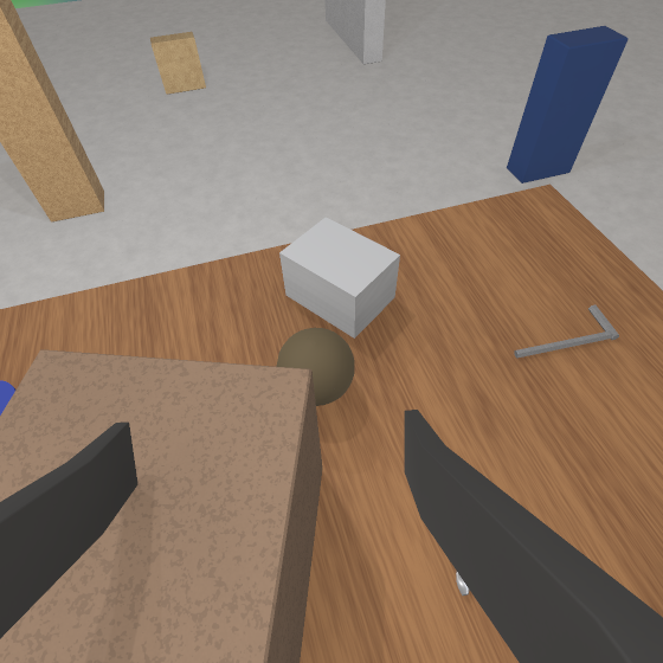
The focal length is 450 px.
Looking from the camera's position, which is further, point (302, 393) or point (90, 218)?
point (90, 218)

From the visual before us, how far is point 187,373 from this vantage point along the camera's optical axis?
16.1 centimetres

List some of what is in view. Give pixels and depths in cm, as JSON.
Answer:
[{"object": "hex key", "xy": [575, 341], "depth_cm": 27.7}, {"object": "box", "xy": [185, 514], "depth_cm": 13.1}, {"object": "ball", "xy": [323, 361], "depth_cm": 22.9}, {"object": "block", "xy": [340, 275], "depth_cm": 26.9}]

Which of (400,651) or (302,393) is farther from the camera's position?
(400,651)

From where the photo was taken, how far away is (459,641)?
0.190 m

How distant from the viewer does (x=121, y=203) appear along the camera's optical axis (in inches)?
74.49

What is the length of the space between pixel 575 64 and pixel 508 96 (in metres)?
0.892

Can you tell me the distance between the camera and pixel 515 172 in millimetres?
1919

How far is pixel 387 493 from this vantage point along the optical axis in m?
0.228

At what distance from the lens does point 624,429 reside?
24.6 cm

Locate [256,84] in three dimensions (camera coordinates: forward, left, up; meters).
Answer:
(2.535, 0.420, 1.380)

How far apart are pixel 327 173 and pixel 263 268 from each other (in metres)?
1.778

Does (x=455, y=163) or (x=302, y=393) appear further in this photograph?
(x=455, y=163)

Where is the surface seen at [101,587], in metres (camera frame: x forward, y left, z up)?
(0.120, 0.061, -0.068)

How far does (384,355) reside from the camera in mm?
280

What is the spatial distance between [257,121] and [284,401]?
2.415 meters

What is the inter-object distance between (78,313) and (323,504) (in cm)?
21.1

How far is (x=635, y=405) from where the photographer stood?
0.255 metres
